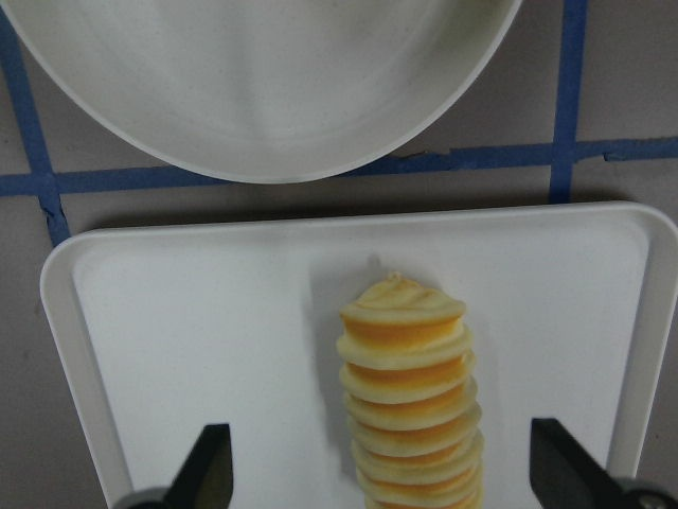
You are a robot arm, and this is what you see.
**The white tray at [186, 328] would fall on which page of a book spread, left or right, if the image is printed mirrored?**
Right

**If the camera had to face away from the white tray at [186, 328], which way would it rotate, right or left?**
Right

